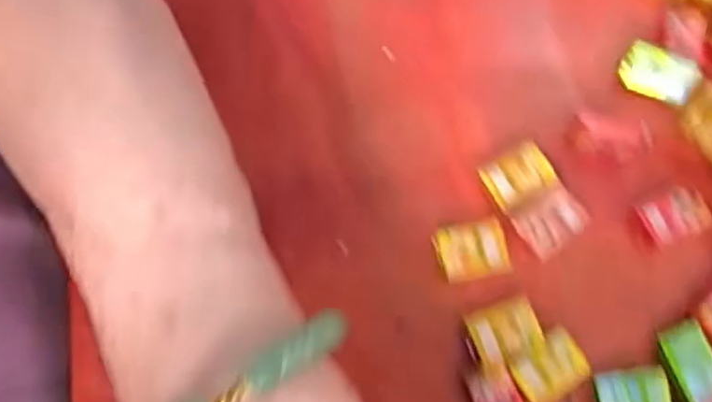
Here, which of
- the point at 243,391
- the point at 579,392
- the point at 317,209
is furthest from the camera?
the point at 317,209

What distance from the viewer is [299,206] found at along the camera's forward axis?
0.263m

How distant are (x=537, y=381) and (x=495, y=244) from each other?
0.052 metres

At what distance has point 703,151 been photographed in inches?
9.94

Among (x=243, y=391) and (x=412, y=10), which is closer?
(x=243, y=391)

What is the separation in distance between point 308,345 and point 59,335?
0.140 metres

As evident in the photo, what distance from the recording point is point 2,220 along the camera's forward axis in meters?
0.252

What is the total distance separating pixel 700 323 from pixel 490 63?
129 mm

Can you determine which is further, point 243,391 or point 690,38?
point 690,38

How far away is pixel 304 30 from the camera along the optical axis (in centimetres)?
28.1

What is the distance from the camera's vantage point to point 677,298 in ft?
0.804

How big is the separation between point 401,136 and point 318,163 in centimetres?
3.5

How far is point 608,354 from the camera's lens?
24.5 cm

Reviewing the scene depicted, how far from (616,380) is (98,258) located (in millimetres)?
178

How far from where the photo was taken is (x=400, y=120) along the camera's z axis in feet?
0.883

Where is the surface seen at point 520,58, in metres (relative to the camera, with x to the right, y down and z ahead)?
(0.069, -0.059, 0.275)

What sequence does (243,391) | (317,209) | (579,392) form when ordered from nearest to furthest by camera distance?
(243,391) < (579,392) < (317,209)

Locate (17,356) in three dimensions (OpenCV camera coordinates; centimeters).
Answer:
(-12.3, 5.6, 24.4)

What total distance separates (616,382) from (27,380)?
21.3 cm

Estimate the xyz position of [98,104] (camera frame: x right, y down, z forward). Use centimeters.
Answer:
(-7.0, -2.6, 18.2)

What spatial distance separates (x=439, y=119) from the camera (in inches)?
10.61

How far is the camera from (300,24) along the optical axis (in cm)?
28.2

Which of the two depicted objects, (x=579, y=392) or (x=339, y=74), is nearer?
(x=579, y=392)
